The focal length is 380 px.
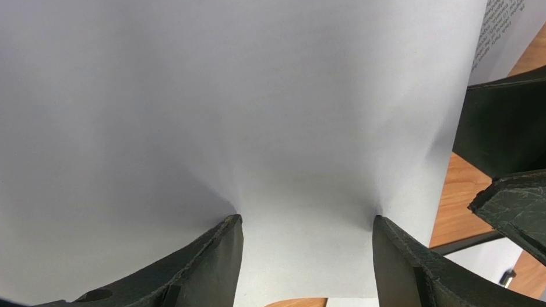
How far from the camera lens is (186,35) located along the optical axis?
11.4 cm

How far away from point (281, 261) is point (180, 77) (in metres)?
0.100

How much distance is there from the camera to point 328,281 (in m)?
0.201

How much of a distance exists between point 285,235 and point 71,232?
86mm

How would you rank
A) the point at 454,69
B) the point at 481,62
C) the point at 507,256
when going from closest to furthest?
the point at 454,69 → the point at 481,62 → the point at 507,256

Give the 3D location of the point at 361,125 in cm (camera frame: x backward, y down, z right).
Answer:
(-15.9, -1.2, 3.8)

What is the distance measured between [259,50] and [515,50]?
0.183 metres

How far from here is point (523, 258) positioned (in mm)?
431

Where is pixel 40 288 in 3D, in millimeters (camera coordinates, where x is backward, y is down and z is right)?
(-122, 42, -72)

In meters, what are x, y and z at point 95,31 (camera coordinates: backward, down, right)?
(-0.102, -0.031, -0.045)

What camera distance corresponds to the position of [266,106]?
0.138 meters

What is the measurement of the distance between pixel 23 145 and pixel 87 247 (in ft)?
0.126

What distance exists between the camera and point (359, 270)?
20.7 centimetres

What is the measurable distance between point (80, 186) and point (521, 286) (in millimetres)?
578

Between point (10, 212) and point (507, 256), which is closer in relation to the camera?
point (10, 212)

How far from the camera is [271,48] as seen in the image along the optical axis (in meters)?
0.129

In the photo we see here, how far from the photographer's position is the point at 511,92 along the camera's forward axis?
16.6 cm

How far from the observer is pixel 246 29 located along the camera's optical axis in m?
0.122

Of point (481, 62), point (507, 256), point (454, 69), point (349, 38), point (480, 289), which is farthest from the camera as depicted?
point (507, 256)

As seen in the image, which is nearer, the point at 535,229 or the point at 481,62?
the point at 535,229

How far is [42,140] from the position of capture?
4.17 inches

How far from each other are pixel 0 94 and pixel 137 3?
40 millimetres

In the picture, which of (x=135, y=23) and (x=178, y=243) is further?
(x=178, y=243)
